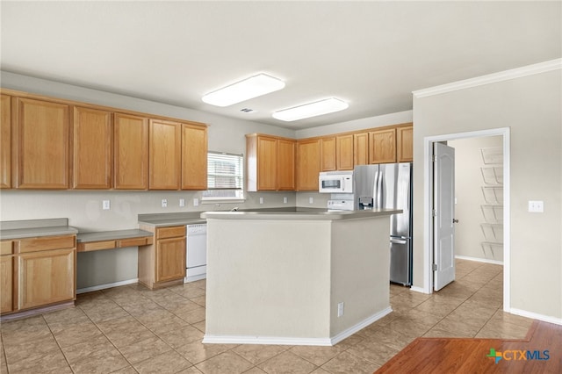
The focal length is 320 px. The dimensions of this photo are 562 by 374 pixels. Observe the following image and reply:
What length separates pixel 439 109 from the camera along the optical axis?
412cm

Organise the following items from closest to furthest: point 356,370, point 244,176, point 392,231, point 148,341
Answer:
1. point 356,370
2. point 148,341
3. point 392,231
4. point 244,176

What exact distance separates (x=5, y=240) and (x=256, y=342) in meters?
2.72

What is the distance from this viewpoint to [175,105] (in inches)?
201

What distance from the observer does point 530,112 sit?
11.2ft

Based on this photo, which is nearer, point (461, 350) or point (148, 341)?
point (461, 350)

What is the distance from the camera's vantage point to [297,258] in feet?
9.09

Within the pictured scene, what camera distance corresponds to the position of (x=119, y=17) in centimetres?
248

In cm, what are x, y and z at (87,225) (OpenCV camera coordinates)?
(-257, 51, 422)

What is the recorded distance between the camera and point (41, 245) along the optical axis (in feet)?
11.1

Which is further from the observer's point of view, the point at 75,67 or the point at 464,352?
the point at 75,67

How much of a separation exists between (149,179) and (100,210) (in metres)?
0.75

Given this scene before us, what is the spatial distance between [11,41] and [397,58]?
3.65 m

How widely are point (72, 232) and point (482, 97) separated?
4991 mm

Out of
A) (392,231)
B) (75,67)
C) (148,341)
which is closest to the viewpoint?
(148,341)

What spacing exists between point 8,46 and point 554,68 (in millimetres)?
5381

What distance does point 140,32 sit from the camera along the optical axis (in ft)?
8.94

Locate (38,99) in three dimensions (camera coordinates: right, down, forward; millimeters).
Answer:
(-2769, -997, 3621)

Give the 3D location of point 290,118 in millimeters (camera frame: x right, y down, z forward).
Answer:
(151, -1130, 5203)

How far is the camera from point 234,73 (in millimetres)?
3629

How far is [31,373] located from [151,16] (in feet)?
9.30

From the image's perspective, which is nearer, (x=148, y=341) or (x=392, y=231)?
(x=148, y=341)

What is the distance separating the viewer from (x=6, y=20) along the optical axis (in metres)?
2.54
